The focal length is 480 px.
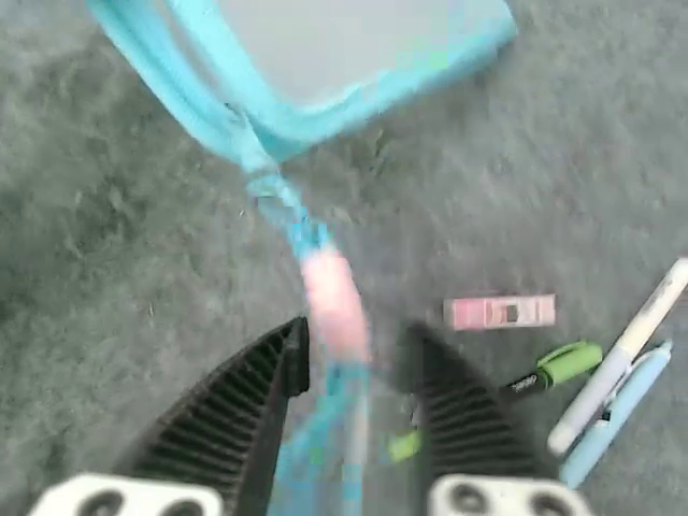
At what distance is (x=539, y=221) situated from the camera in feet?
0.93

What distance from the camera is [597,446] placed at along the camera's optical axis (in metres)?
0.26

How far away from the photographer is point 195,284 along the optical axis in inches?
9.50

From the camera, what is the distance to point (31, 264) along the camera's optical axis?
227 millimetres

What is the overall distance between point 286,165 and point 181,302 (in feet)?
0.29

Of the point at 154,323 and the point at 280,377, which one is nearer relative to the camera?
the point at 280,377

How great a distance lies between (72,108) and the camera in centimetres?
23.5

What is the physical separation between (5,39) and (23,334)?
0.465ft

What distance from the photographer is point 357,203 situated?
26.1 cm

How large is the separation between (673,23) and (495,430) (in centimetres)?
34.1

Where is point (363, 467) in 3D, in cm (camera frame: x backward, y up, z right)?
(-25.3, -10.9, 0.5)

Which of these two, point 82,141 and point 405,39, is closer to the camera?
point 82,141

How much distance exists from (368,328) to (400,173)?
0.284 feet

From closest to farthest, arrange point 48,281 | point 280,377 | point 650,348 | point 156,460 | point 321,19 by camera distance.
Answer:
point 156,460, point 280,377, point 48,281, point 321,19, point 650,348

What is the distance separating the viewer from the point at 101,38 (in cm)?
24.0

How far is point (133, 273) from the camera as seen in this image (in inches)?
9.29

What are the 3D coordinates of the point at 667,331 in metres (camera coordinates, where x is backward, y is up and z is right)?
(-0.296, -0.044, 0.190)

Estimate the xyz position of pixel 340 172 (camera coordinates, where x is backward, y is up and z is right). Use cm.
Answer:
(-26.0, 4.6, -0.8)

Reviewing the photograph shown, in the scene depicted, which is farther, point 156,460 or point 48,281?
point 48,281

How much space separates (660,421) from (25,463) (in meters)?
0.34

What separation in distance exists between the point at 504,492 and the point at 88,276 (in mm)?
219

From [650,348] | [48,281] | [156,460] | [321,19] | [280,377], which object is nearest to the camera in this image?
[156,460]

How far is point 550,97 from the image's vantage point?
0.29 m
